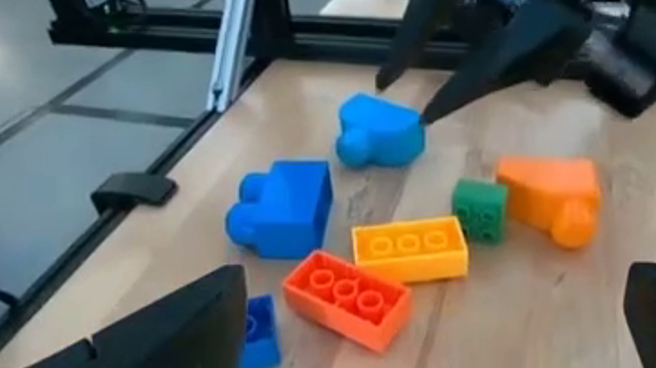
Would sliding the yellow brick at (412, 245) a little rightward in the image bring it nearer to the blue brick at (287, 207)? no
Working up from the photo's lower edge, would the orange brick at (348, 298) be met later than the blue brick at (287, 207)? no
Panning a tight window horizontally from the blue brick at (287, 207) toward the yellow brick at (412, 245): is that a pan to the left or right? right
